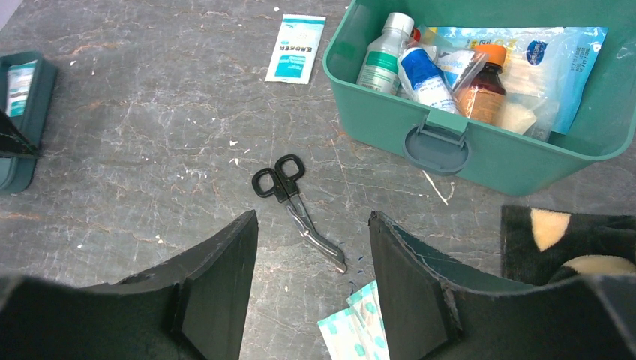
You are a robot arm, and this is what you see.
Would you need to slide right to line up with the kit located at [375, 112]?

Yep

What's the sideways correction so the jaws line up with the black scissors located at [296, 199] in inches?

Left 0.8 inches

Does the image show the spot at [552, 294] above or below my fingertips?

Below

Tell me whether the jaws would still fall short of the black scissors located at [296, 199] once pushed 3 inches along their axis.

Yep

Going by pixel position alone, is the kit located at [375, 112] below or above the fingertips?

Above

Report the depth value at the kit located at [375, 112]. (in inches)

Approximately 10.8 inches

